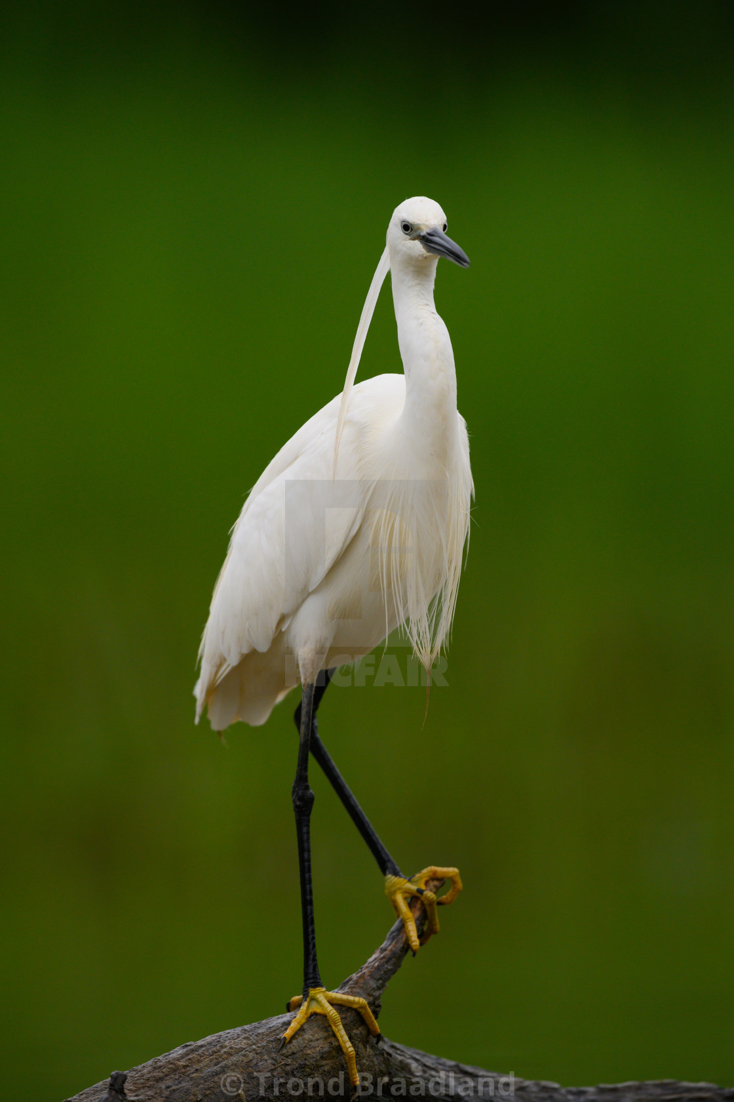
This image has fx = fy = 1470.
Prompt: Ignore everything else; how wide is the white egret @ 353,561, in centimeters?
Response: ~13.1 cm

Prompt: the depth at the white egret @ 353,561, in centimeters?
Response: ~84.0 cm

